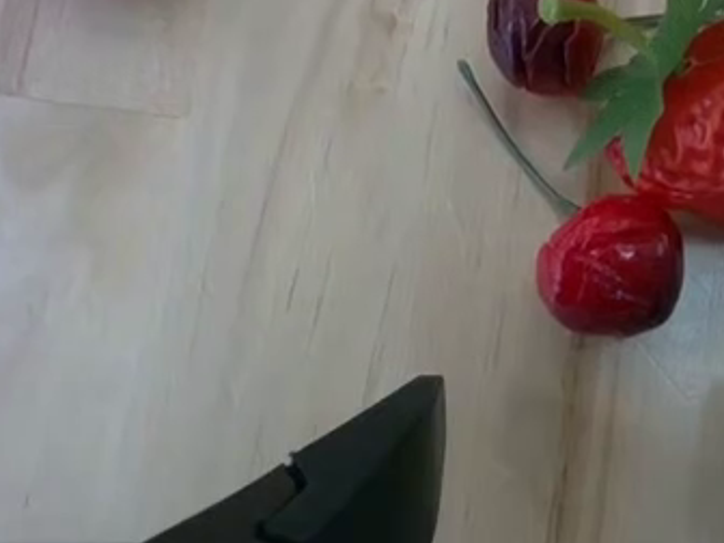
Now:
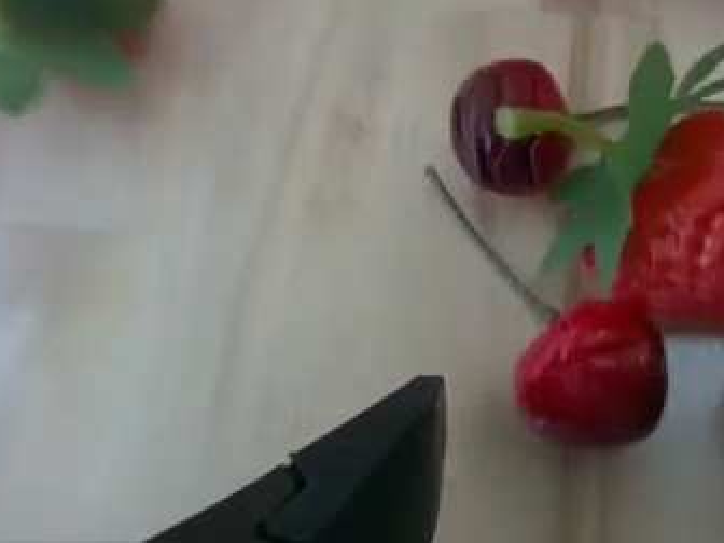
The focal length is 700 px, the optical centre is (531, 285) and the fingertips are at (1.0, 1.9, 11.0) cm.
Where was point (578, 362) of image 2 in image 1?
[598, 249]
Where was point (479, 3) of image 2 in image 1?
out of view
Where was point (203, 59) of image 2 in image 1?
out of view
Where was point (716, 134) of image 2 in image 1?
out of view
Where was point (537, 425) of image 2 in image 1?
[555, 311]
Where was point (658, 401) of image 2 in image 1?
[672, 295]
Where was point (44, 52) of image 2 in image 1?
out of view
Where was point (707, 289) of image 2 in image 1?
out of view
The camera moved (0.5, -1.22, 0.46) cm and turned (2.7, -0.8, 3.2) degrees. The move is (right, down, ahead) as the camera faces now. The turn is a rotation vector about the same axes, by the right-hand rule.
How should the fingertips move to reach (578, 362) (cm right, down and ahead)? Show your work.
In image 1: (598, 249)
Lens distortion: small
Corrected for the turn = (598, 249) rotated by (-2.7, 0.8, -3.2) degrees = (607, 278)
Parallax in y = 278 - 362 = -84 px
Pixels from centre = 278 - 285 = -7 px
Depth = (focal length · move down - pixels from centre · move ahead) / parallax = (700 · (-1.22) - (-7) · 0.46) / (-84) = (-854 - (-3.22)) / (-84) = -850.78 / (-84) = 10.1 cm
Right of the camera = (x - centre x) · depth / focal length = (578 - 531) · 10.1 / 700 = 0.7 cm
Down from the camera = (y - centre y) · depth / focal length = (362 - 285) · 10.1 / 700 = 1.1 cm
From the fingertips = (right, down, depth) - fingertips = (0.7, 1.1, 10.1) - (1.0, 1.9, 11.0) = (-0.3, -0.8, -0.9) cm
Between the fingers? maybe
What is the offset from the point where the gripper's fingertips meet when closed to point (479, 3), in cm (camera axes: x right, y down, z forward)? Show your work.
In image 1: out of view, so can't triangulate
Depth by eye ≈ 12.9 cm
Right of the camera = (x - centre x) · depth / focal length = (479 - 531) · 12.9 / 700 = -1.0 cm
Down from the camera = (y - centre y) · depth / focal length = (3 - 285) · 12.9 / 700 = -5.2 cm
From the fingertips = (right, down, depth) - fingertips = (-1.0, -5.2, 12.9) - (1.0, 1.9, 11.0) = (-2.0, -7.1, 1.9) cm
Between the fingers? no
